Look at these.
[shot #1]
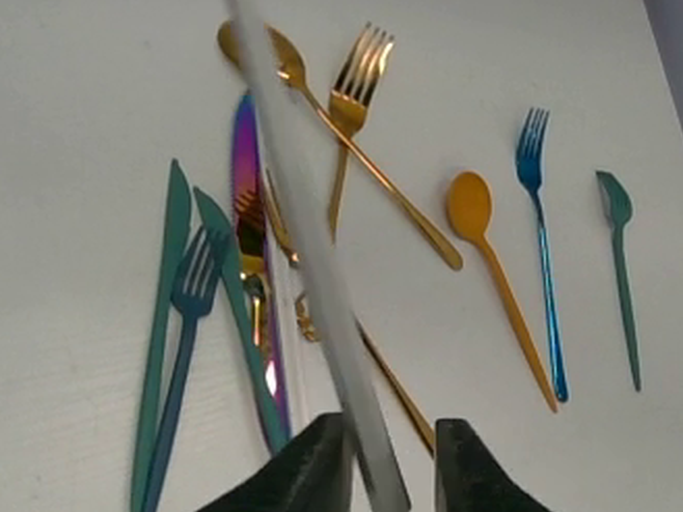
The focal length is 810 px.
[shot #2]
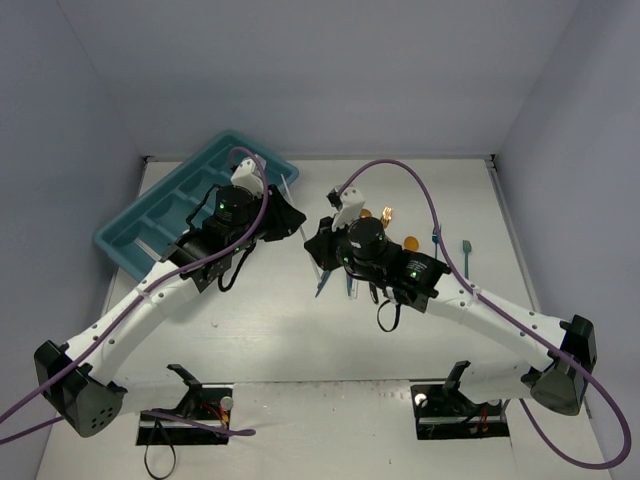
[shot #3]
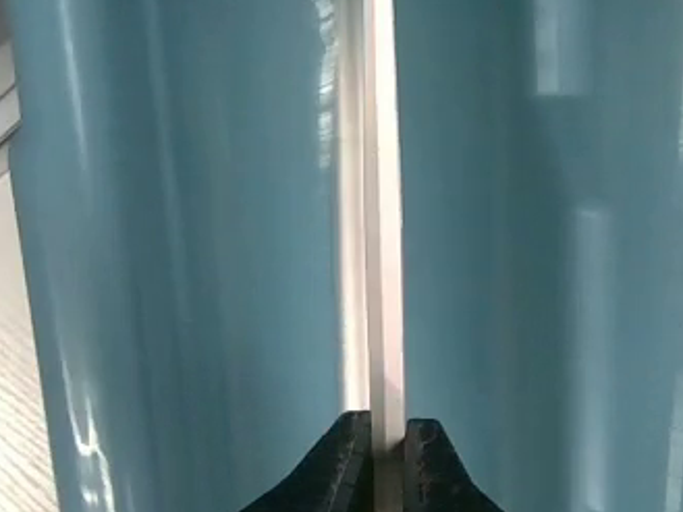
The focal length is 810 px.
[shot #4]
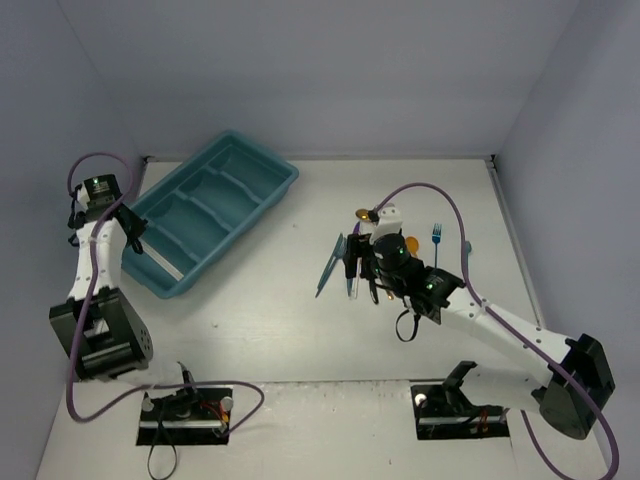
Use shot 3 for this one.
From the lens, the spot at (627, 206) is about 27.6 cm away.
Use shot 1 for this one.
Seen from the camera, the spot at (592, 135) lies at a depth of 64.5 cm.
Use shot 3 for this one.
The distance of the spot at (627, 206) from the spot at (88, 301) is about 18.1 cm.
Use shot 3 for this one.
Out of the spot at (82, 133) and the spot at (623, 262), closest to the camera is the spot at (82, 133).
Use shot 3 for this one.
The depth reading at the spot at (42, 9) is 18.2 cm.
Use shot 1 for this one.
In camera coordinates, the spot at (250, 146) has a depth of 47.7 cm.
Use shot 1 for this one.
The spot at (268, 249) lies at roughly 46.5 cm from the camera.
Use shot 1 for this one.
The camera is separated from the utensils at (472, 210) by 54.5 cm.
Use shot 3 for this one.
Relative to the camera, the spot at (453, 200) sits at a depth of 26.2 cm.
